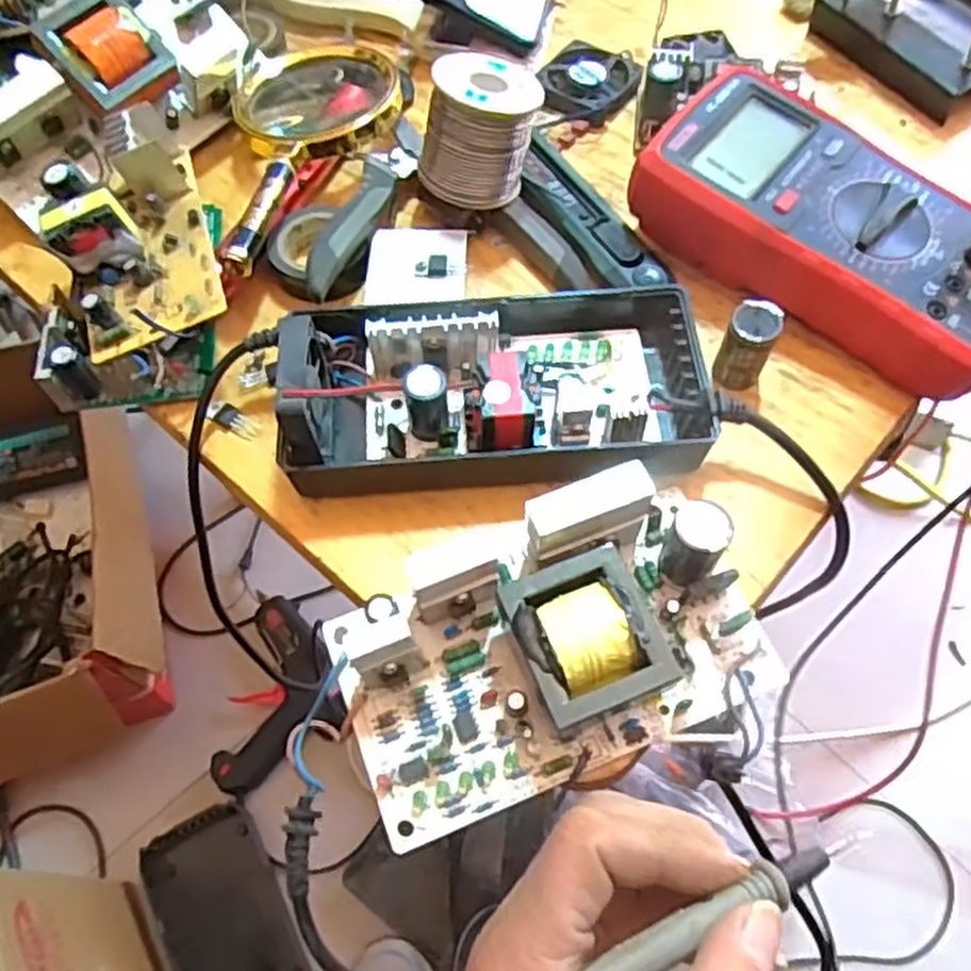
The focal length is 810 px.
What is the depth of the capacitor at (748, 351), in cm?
35.9
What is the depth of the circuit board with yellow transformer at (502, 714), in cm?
29.1
